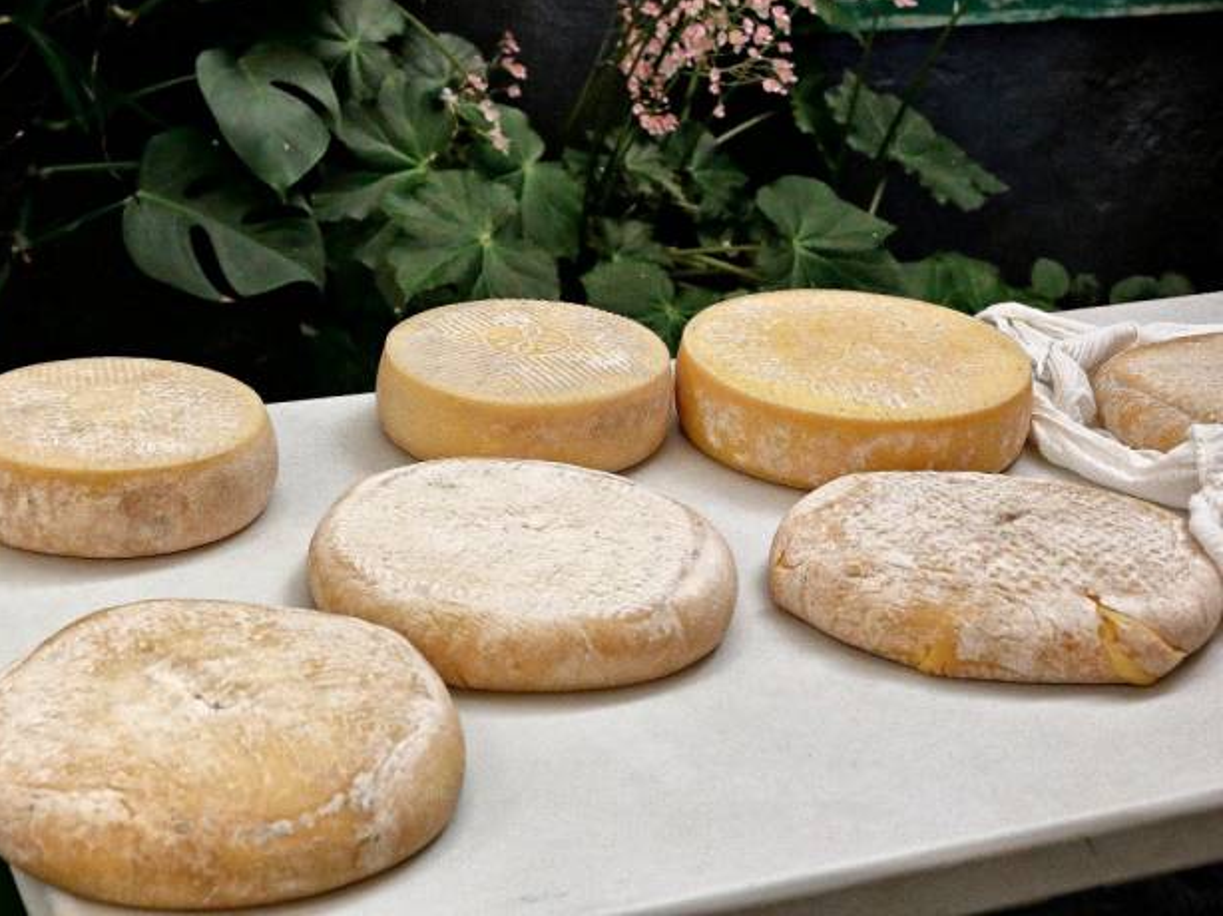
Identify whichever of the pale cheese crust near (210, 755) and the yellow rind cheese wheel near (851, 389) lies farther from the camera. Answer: yellow rind cheese wheel
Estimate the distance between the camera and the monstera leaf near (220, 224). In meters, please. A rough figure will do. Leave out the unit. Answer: 2.1
